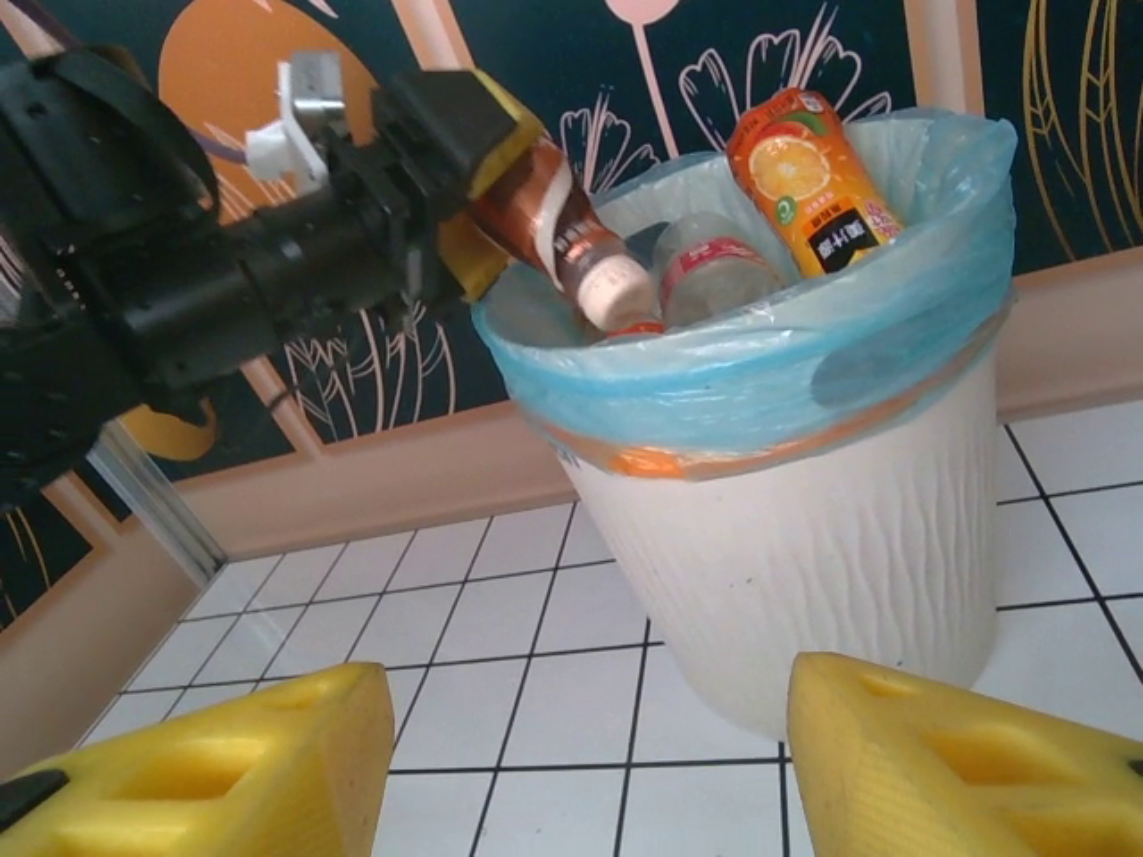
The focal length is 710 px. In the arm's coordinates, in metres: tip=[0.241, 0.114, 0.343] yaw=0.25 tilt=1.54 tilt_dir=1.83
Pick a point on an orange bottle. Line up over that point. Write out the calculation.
Orange bottle: pixel (813, 179)
Where the gripper would land: below the image
Gap right in the image ~ 0.123 m
Gap up in the image ~ 0.330 m
Image right, in the arm's axes = (cos(yaw), sin(yaw)) = (cos(0.25), sin(0.25)) = (0.969, 0.247)
Image up, in the arm's axes = (-sin(yaw), cos(yaw)) = (-0.247, 0.969)
Move = gap right * image right + gap up * image up = 0.123 * (0.969, 0.247) + 0.330 * (-0.247, 0.969) = (0.038, 0.350) m
New position = tip + move = (0.241, 0.114) + (0.038, 0.350) = (0.279, 0.464) m
Length of the move = sqrt(0.038**2 + 0.350**2) = 0.352 m
Lined up before the move (within 0.02 m)? 0.352 >= 0.02, so no
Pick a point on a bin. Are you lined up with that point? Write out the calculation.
Bin: pixel (806, 520)
Where the gripper would land: below the image
Gap right in the image ~ 0.055 m
Gap up in the image ~ 0.201 m
Image right, in the arm's axes = (cos(yaw), sin(yaw)) = (cos(0.25), sin(0.25)) = (0.969, 0.247)
Image up, in the arm's axes = (-sin(yaw), cos(yaw)) = (-0.247, 0.969)
Move = gap right * image right + gap up * image up = 0.055 * (0.969, 0.247) + 0.201 * (-0.247, 0.969) = (0.004, 0.208) m
New position = tip + move = (0.241, 0.114) + (0.004, 0.208) = (0.245, 0.322) m
Length of the move = sqrt(0.004**2 + 0.208**2) = 0.208 m
Lined up (within 0.02 m)? 0.208 >= 0.02, so no
